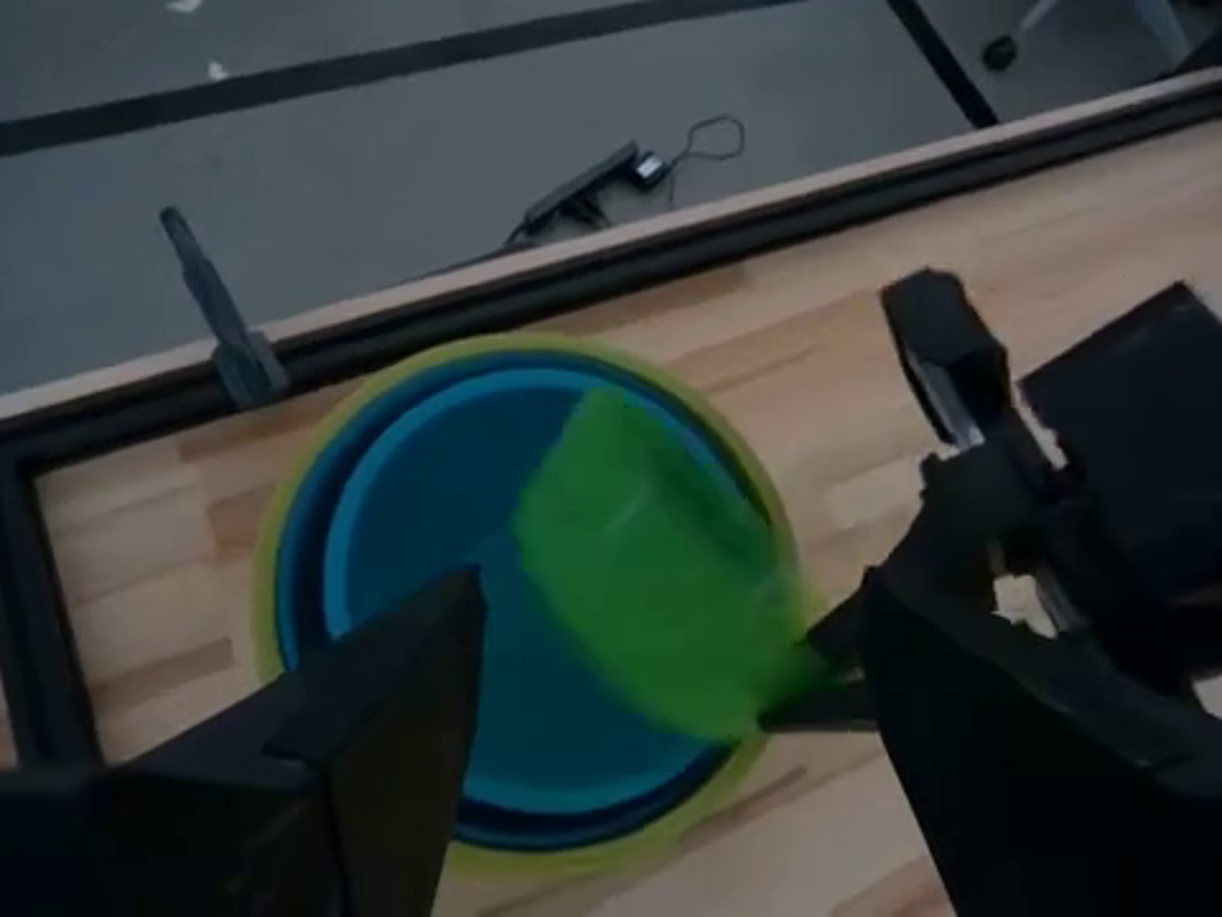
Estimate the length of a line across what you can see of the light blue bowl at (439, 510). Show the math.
Actual span ≈ 15.0 cm
Edge pixels: (441, 390), (552, 814)
Span in the image = √((552 - 441)² + (814 - 390)²) = 438 px
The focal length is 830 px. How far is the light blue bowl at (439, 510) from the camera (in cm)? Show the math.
Distance = focal length · actual span / span in the image = 830 · 15.0 / 438 = 28.4 cm
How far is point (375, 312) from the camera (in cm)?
39.0
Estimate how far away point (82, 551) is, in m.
0.342
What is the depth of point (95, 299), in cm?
134.1
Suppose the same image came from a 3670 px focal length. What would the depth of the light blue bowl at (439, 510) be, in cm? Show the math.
Distance = focal length · actual span / span in the image = 3670 · 15.0 / 438 = 125.7 cm
